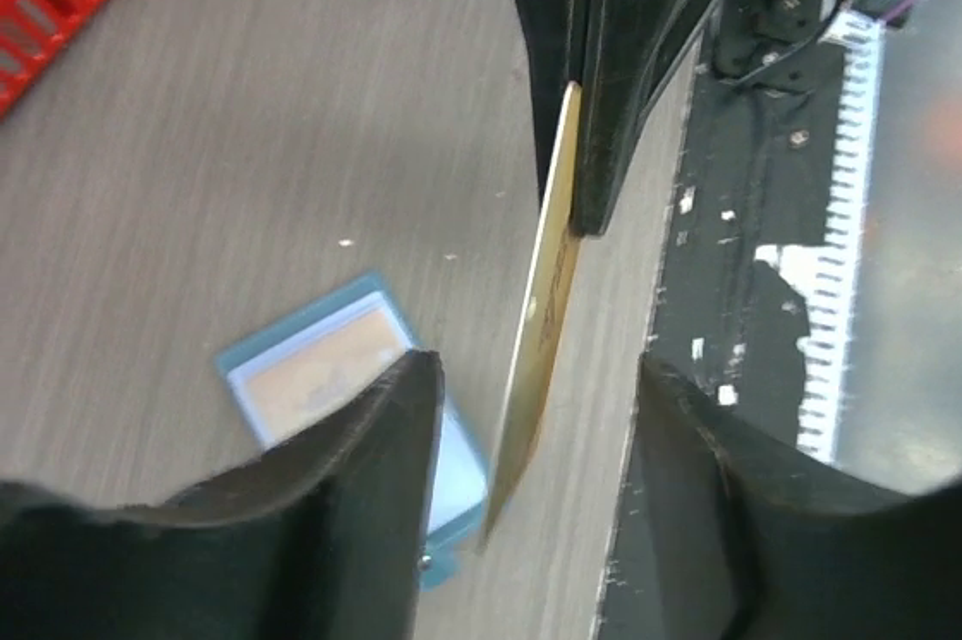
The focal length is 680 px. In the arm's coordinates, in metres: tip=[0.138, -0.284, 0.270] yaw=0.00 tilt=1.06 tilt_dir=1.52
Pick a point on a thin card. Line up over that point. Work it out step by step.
Thin card: at (555, 241)
Where the gripper would land: (497, 389)
Error right in the image ≈ 0.001 m
Error up in the image ≈ 0.022 m
Image right, in the arm's axes = (cos(yaw), sin(yaw)) = (cos(0.00), sin(0.00)) = (1.000, 0.000)
Image up, in the arm's axes = (-sin(yaw), cos(yaw)) = (0.000, 1.000)
Move = error right * image right + error up * image up = 0.001 * (1.000, 0.000) + 0.022 * (0.000, 1.000) = (0.001, 0.022) m
Goal = tip + move = (0.138, -0.284) + (0.001, 0.022) = (0.139, -0.262) m
Distance to move = sqrt(0.001^2 + 0.022^2) = 0.022 m
Lined up already (within 0.02 m)? 0.022 >= 0.02, so no
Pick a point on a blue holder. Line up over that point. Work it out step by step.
Blue holder: at (459, 489)
Where the gripper would land: (497, 389)
Error right in the image ≈ -0.021 m
Error up in the image ≈ -0.055 m
Image right, in the arm's axes = (cos(yaw), sin(yaw)) = (cos(0.00), sin(0.00)) = (1.000, 0.000)
Image up, in the arm's axes = (-sin(yaw), cos(yaw)) = (0.000, 1.000)
Move = error right * image right + error up * image up = -0.021 * (1.000, 0.000) + (-0.055) * (0.000, 1.000) = (-0.021, -0.055) m
Goal = tip + move = (0.138, -0.284) + (-0.021, -0.055) = (0.117, -0.339) m
Distance to move = sqrt((-0.021)^2 + (-0.055)^2) = 0.059 m
Lined up already (within 0.02 m)? 0.059 >= 0.02, so no
